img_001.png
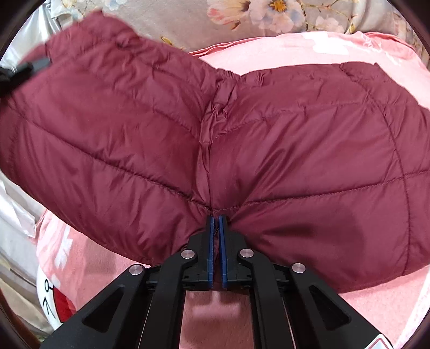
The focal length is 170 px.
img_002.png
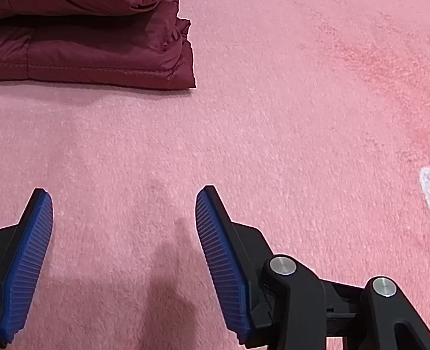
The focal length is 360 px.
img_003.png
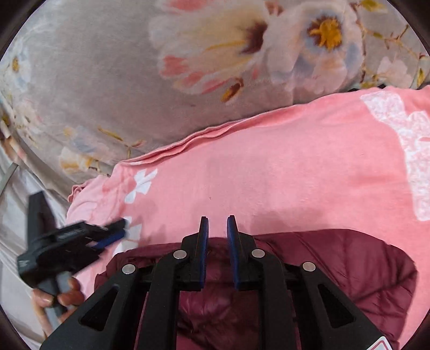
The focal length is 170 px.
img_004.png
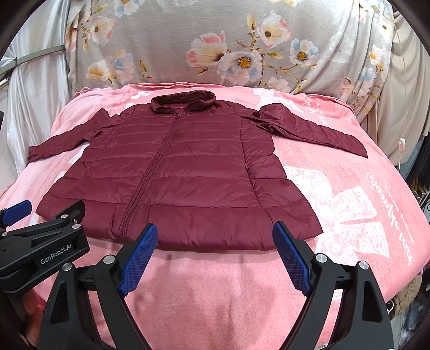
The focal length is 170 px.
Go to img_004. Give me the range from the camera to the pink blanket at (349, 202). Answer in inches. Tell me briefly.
Around 10.1 inches.

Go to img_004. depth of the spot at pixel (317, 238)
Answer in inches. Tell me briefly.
About 8.2 inches.

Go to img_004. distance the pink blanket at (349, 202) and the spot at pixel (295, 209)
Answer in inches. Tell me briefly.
About 6.3 inches.

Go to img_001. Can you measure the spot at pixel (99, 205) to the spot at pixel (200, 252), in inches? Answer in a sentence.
It comes to 2.8 inches.

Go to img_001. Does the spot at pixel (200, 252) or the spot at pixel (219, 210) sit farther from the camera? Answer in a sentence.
I'd go with the spot at pixel (219, 210).

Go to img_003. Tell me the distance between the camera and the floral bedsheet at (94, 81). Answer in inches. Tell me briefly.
7.4 inches or so.

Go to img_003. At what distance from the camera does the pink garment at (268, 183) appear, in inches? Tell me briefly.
About 8.6 inches from the camera.

